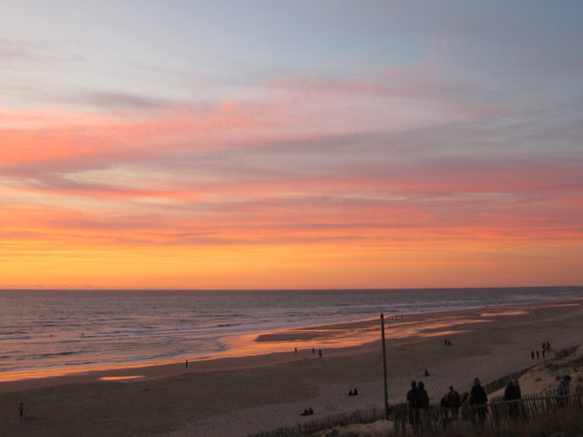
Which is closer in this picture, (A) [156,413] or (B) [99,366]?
(A) [156,413]

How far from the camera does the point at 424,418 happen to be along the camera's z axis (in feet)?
47.7

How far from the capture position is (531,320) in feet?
264

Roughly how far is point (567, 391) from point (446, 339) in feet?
128

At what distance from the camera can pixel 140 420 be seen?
89.2ft

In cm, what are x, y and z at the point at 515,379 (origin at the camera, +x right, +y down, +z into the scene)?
(976, 700, 2613)

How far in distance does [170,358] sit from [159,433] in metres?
27.0

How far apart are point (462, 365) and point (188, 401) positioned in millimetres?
19932

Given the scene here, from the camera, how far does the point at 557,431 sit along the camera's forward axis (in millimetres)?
10065

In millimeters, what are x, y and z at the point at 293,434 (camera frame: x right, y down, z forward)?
(47, 6912, 19110)

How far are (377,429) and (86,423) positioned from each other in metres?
15.6

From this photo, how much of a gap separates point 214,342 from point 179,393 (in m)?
32.3

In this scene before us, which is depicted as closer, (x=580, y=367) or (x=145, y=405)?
(x=580, y=367)

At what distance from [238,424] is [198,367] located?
760 inches

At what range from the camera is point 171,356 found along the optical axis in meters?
52.6

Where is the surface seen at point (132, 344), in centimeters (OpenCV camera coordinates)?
(-1715, 1351, 6289)

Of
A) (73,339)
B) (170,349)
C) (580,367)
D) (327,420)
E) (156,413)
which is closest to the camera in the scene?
(327,420)

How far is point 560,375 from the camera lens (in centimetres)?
2426

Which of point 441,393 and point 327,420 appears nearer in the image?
point 327,420

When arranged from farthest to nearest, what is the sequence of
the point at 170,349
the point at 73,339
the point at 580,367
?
1. the point at 73,339
2. the point at 170,349
3. the point at 580,367

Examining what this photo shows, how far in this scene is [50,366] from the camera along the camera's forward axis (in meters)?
46.4

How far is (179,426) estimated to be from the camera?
26.1 metres

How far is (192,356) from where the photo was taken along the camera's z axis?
52.3m
